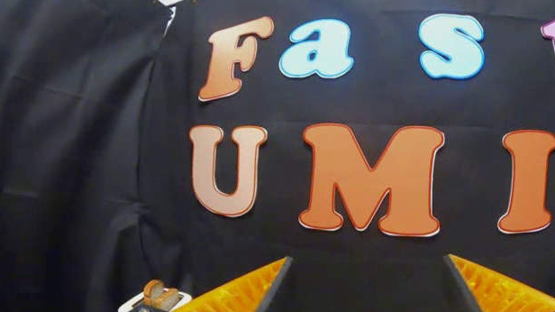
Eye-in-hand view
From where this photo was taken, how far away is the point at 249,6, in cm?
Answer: 92.0 centimetres
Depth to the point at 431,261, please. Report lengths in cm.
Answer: 59.4 centimetres
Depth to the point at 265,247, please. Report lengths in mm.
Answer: 792 millimetres
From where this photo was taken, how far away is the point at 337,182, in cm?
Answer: 71.2 centimetres
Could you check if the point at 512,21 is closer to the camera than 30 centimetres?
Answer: no
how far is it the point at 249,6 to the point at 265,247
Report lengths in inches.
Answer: 35.0 inches
